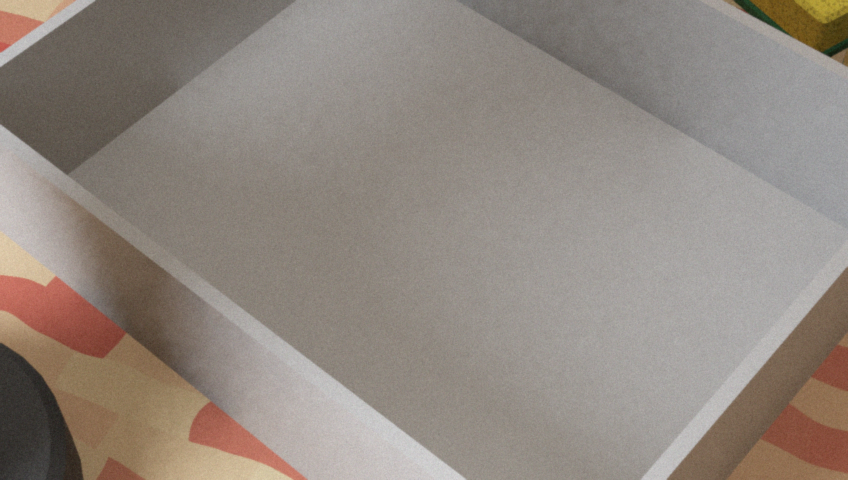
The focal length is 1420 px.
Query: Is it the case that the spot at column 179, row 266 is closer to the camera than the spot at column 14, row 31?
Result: Yes
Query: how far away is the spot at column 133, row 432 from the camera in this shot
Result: 48.6cm
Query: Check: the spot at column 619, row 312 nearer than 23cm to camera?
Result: No
